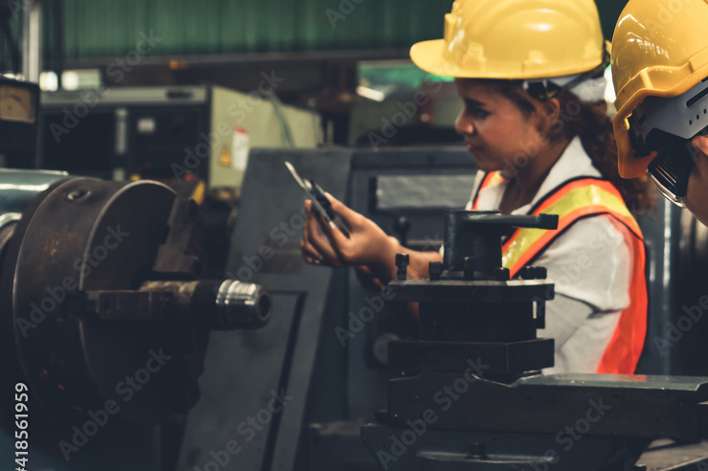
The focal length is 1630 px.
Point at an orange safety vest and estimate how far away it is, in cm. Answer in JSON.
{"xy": [570, 213], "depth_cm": 249.5}
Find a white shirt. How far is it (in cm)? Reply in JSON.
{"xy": [577, 271], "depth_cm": 246.7}
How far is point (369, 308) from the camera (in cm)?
317.2
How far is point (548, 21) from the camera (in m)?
2.644
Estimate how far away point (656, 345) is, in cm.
299.2
